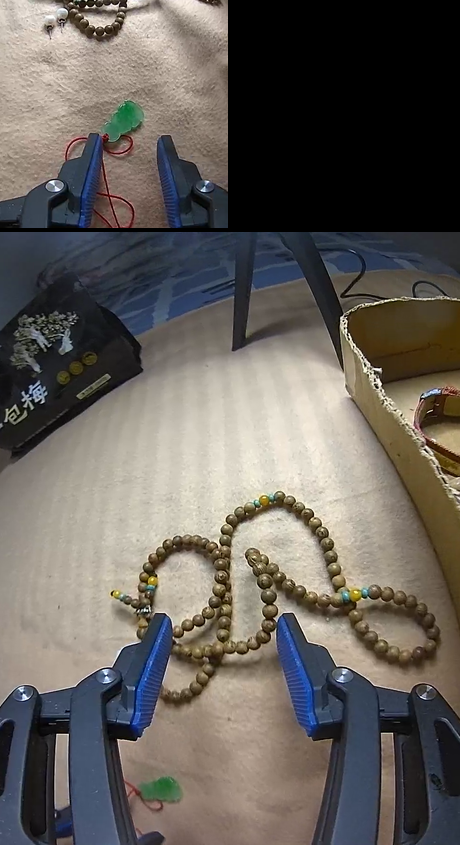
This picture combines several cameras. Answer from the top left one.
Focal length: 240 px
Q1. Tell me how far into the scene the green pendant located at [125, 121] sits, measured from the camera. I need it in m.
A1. The depth is 0.15 m.

